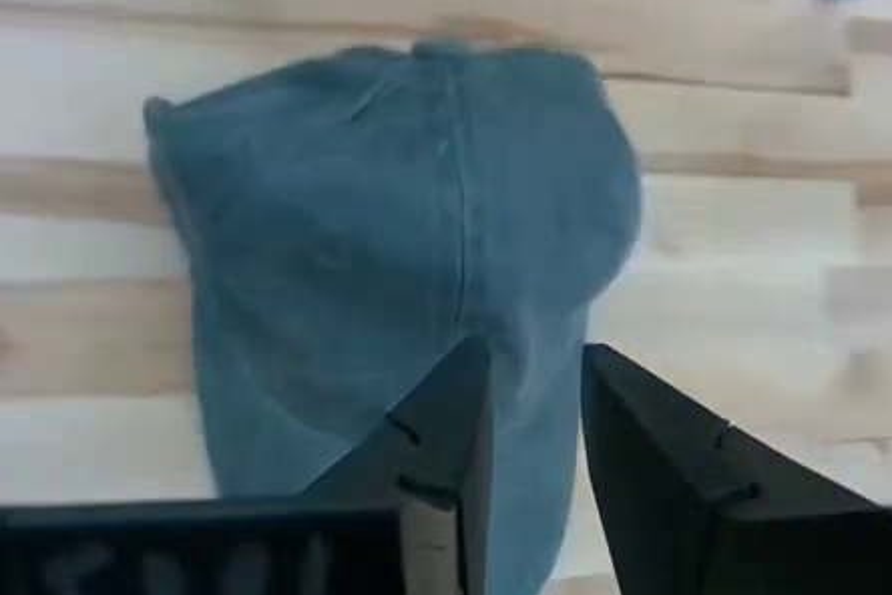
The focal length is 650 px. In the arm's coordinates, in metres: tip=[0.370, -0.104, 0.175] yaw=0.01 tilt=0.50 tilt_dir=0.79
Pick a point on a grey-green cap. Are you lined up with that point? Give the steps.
Grey-green cap: at (402, 270)
Where the gripper would land: (425, 324)
Error right in the picture ≈ -0.008 m
Error up in the picture ≈ 0.015 m
Picture right, in the arm's axes = (cos(yaw), sin(yaw)) = (cos(0.01), sin(0.01)) = (1.000, 0.010)
Picture up, in the arm's axes = (-sin(yaw), cos(yaw)) = (-0.010, 1.000)
Move = error right × picture right + error up × picture up = -0.008 × (1.000, 0.010) + 0.015 × (-0.010, 1.000) = (-0.008, 0.015) m
New position = tip + move = (0.370, -0.104) + (-0.008, 0.015) = (0.362, -0.089) m
Distance to move = √((-0.008)² + 0.015²) = 0.017 m
Lined up (within 0.02 m)? 0.017 < 0.02, so yes
